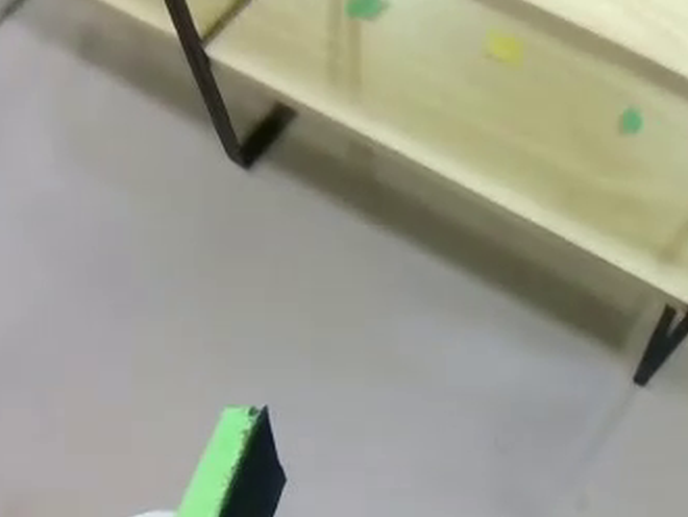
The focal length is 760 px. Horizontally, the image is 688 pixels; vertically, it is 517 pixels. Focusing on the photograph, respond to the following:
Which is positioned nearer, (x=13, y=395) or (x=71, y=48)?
(x=13, y=395)

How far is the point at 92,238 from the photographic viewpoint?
68.3cm

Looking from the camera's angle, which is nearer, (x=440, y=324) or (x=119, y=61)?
(x=440, y=324)

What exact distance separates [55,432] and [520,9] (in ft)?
1.669

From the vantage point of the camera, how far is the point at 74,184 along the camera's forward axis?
0.712 m

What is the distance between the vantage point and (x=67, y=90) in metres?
0.764

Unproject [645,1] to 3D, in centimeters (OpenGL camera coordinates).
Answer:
(13.4, 11.8, -30.8)

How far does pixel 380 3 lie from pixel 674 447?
42.0cm

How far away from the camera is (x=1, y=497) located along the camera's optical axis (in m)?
0.587

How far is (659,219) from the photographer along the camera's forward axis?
1.502 feet

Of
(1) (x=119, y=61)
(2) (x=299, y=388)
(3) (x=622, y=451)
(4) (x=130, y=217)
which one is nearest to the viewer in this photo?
(3) (x=622, y=451)

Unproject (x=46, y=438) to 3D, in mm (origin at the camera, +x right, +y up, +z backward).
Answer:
(-259, -154, -606)

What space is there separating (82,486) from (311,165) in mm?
349

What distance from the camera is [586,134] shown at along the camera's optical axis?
1.611ft

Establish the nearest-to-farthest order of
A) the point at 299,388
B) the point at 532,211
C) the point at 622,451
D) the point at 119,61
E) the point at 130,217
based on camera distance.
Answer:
the point at 532,211, the point at 622,451, the point at 299,388, the point at 130,217, the point at 119,61

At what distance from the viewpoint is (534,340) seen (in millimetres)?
596

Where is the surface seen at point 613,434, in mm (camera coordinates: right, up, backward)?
(209, -141, -555)

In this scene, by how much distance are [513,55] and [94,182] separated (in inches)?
16.44

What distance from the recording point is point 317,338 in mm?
618

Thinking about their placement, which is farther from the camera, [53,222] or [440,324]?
[53,222]

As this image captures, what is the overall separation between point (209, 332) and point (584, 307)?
1.036ft

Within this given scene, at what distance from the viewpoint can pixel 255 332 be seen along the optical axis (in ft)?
2.058

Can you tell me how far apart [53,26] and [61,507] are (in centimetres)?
53.3
